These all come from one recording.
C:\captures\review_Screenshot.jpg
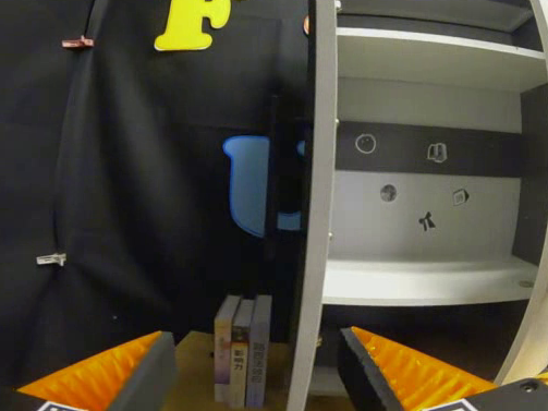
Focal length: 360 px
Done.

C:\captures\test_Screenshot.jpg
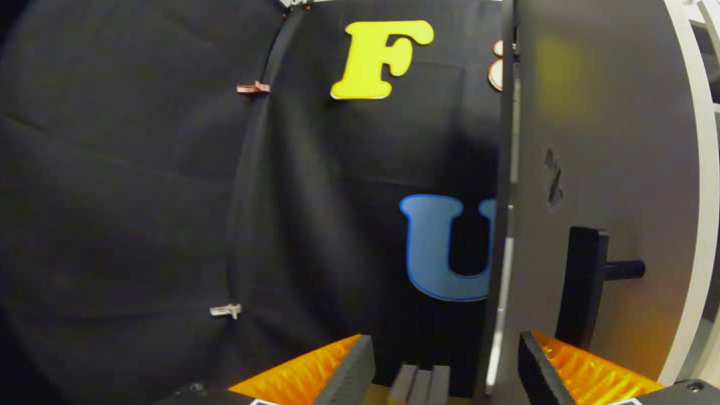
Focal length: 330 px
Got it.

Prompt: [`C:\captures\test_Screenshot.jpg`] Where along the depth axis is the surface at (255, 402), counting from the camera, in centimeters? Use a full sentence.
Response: The estimated depth of the surface at (255, 402) from the camera is 8.1 centimeters.

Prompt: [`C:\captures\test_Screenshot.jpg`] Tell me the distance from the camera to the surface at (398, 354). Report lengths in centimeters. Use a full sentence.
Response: The distance between the camera and the surface at (398, 354) comes out to 82.7 centimeters.

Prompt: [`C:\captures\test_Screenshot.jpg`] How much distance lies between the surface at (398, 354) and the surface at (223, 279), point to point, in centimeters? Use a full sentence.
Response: Taking depth into account, the surface at (398, 354) and the surface at (223, 279) are 54.5 centimeters apart.

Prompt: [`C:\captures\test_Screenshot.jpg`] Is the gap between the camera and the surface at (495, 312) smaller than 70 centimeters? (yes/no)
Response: Yes.

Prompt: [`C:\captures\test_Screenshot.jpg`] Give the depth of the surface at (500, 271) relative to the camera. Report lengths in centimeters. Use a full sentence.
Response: The surface at (500, 271) lies at roughly 32.6 centimeters from the camera.

